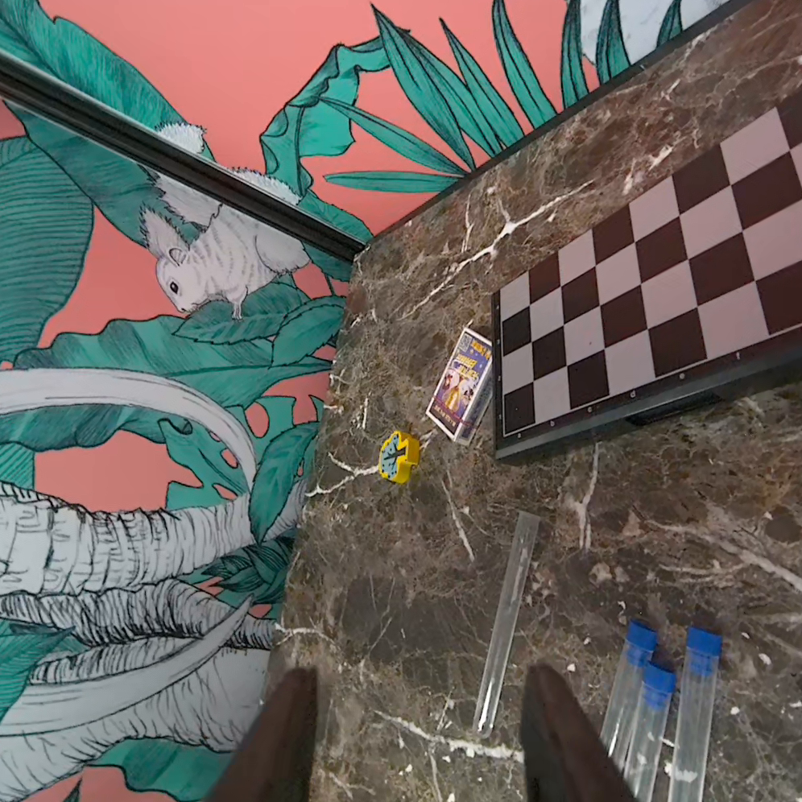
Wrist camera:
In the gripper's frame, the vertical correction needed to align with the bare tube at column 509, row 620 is 0.24 m down.
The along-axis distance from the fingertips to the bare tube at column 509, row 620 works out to 0.22 m.
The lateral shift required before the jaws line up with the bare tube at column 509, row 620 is 0.07 m right.
